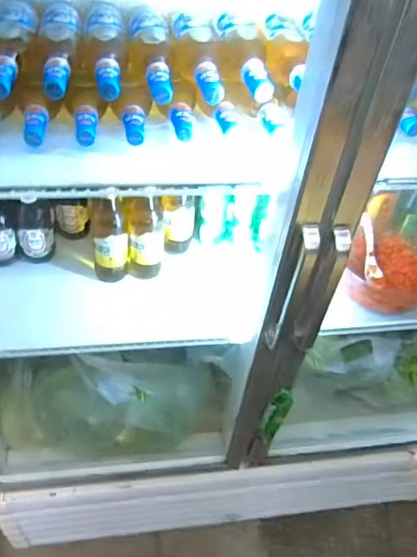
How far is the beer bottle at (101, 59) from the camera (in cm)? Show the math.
Endpoints: (105, 3), (105, 102)
True size ≈ 15.1 cm
Size in the image = 102 − 3 = 99 px
Focal length ≈ 470 px
Distance = focal length × true size / size in the image = 470 × 15.1 / 99 = 71.7 cm
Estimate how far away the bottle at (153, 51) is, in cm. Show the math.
Endpoints: (147, 8), (157, 106)
True size ≈ 15.1 cm
Size in the image = √((157 − 147)² + (106 − 8)²) = 99 px
Distance = focal length × true size / size in the image = 470 × 15.1 / 99 = 71.7 cm
